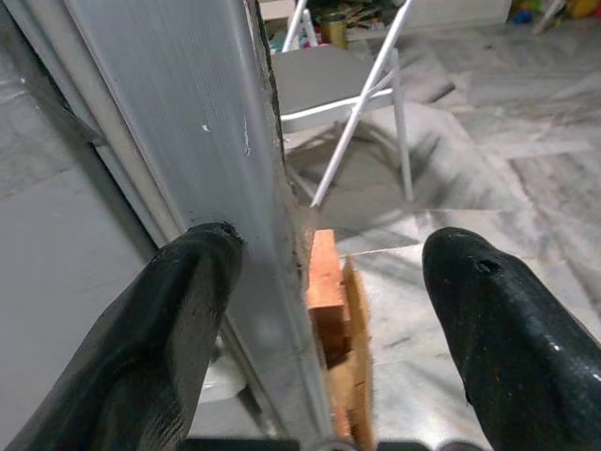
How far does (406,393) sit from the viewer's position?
0.801 m

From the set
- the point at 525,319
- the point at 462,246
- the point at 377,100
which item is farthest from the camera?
the point at 377,100

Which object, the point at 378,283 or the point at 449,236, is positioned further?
the point at 378,283

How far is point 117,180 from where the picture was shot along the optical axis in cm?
10.0

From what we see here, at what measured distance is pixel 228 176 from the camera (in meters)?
0.099

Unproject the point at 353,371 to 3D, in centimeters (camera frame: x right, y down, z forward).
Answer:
(10.4, 31.0, 80.9)

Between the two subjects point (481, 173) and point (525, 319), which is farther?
point (481, 173)

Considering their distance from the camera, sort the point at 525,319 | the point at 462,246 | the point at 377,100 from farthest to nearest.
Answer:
the point at 377,100 > the point at 462,246 > the point at 525,319

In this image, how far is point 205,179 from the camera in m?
0.099

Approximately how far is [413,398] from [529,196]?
2.204 ft

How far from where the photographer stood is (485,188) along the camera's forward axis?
1125 millimetres

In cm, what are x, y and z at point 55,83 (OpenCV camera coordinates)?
(-5.5, -3.1, 8.4)

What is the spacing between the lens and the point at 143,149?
94mm

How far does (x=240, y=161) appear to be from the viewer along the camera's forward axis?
0.097m

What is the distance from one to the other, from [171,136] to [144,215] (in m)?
0.027

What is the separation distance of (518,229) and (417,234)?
0.875ft

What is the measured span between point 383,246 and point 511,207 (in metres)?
0.387

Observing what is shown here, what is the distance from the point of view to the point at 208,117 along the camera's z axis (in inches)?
3.53

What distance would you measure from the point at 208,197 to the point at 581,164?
1380mm

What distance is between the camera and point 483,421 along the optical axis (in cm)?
7.3

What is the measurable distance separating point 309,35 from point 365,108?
341 millimetres

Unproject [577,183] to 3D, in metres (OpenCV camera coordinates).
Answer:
(0.790, -0.119, 1.107)

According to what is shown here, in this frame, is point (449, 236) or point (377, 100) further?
point (377, 100)
